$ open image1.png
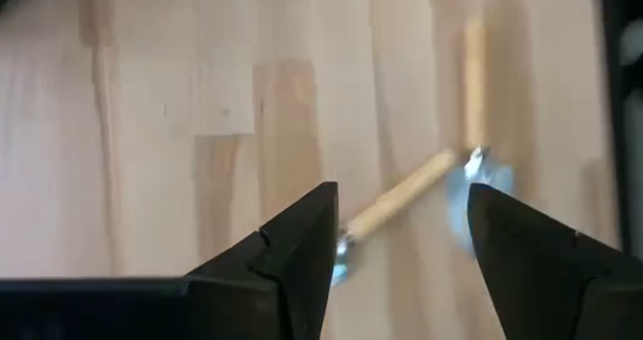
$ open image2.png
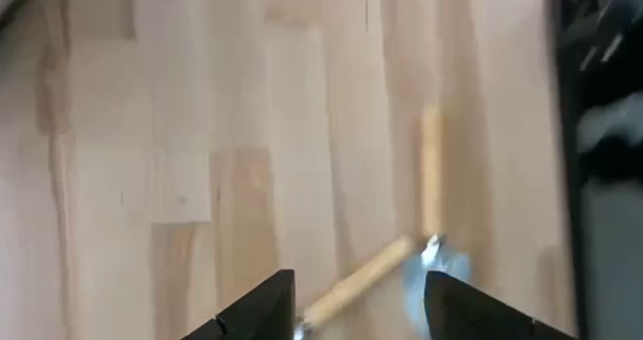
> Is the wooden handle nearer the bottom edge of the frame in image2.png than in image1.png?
Yes.
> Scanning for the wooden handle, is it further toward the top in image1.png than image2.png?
Yes.
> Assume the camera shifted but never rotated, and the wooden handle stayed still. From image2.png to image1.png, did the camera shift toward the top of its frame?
No.
